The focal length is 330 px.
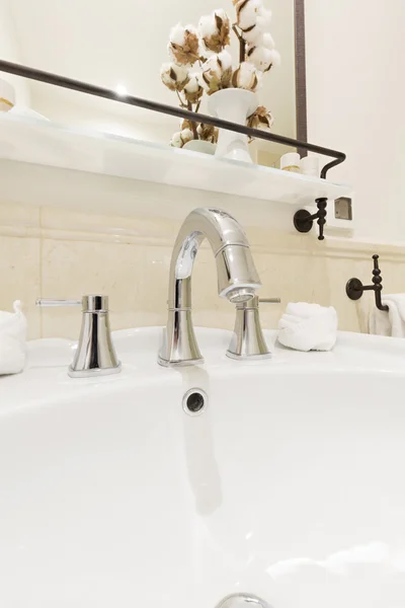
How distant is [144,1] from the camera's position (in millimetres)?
725

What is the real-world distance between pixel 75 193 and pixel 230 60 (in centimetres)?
41

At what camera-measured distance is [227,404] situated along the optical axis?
426 mm

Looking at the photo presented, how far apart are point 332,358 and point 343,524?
23cm

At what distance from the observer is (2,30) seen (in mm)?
608

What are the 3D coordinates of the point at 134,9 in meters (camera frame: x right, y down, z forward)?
(-0.15, -0.64, 0.72)

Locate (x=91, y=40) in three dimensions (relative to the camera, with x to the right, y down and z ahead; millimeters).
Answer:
(-230, -547, 680)

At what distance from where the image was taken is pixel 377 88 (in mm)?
961

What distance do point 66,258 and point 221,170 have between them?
32cm

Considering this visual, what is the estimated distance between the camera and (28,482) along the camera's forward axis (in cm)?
31

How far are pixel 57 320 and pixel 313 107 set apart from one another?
0.83 metres

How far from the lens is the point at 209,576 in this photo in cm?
36

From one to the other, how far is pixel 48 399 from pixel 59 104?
1.93ft

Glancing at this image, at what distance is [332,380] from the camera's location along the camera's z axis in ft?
1.46

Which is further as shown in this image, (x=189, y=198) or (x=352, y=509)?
(x=189, y=198)

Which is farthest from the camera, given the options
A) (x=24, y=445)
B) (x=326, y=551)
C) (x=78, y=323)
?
(x=78, y=323)

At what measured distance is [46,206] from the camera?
0.56m

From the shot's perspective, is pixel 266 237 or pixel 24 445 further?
pixel 266 237

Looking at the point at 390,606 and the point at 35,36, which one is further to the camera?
the point at 35,36

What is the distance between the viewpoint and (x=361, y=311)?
2.78ft

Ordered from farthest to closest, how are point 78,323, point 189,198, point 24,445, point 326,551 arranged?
point 189,198 > point 78,323 > point 326,551 > point 24,445

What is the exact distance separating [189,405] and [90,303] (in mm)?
184

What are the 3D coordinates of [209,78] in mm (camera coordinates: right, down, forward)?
(13, -460, 671)
